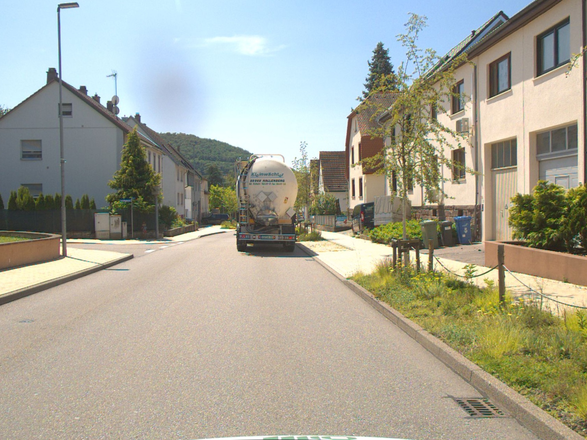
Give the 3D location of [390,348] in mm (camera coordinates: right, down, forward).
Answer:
(1149, 1452, 7075)

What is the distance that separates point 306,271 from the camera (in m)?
16.9

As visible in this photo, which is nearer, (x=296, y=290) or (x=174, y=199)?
(x=296, y=290)

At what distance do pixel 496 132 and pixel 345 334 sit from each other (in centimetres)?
1659

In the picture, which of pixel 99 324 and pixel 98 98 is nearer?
pixel 99 324

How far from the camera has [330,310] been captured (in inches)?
394

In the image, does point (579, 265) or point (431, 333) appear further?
point (579, 265)

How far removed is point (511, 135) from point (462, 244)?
15.5 feet

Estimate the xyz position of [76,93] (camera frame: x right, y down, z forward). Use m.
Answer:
(-15.26, -8.47, 41.28)

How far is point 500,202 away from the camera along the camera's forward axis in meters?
22.7

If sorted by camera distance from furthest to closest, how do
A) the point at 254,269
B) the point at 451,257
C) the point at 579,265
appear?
1. the point at 451,257
2. the point at 254,269
3. the point at 579,265

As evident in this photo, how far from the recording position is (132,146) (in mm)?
37988

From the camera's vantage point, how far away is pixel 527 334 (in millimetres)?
6281

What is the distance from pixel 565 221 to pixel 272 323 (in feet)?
26.3

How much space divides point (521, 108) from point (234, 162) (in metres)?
10.5

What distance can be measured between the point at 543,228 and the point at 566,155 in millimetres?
4561

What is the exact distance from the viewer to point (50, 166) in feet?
136

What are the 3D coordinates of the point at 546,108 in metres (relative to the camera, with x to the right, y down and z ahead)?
(7.82, -3.30, 18.53)

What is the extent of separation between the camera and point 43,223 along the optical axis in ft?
110

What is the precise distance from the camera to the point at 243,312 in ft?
31.5

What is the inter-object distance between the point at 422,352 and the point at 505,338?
102 cm

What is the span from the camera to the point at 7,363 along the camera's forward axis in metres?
6.23

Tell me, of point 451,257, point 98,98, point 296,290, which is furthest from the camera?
point 98,98
